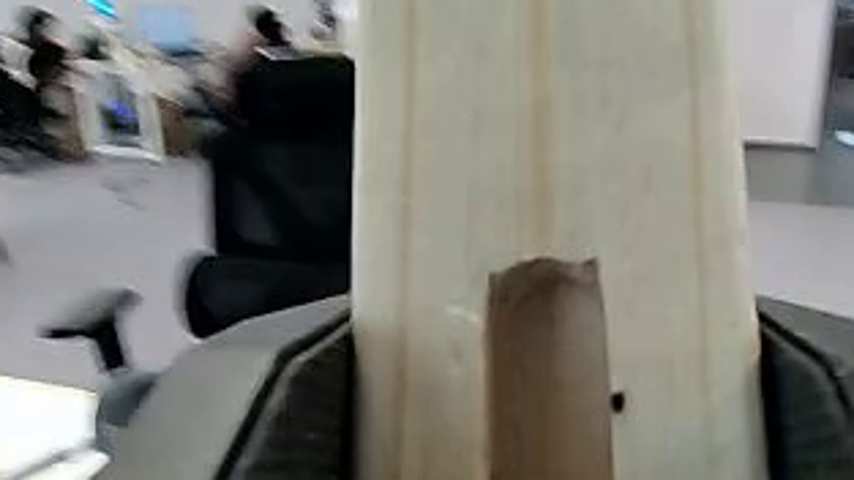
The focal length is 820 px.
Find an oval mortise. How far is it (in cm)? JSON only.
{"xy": [547, 364], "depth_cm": 8.3}
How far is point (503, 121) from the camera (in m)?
0.09
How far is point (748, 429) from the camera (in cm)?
7.7
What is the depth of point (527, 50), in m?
0.09
